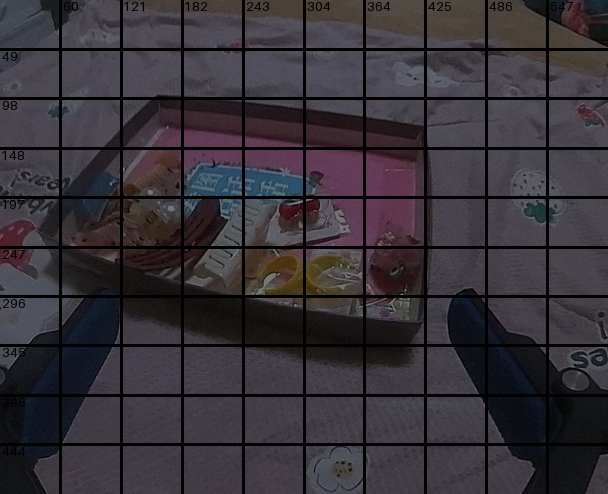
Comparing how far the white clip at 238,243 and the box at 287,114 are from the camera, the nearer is the white clip.
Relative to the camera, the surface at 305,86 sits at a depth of forty-eight centimetres.
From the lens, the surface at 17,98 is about forty-seven centimetres away.
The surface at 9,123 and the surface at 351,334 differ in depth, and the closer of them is the surface at 351,334.
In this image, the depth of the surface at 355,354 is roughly twenty-seven centimetres.
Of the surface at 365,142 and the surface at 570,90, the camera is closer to the surface at 365,142.
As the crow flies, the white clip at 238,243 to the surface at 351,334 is ten centimetres.
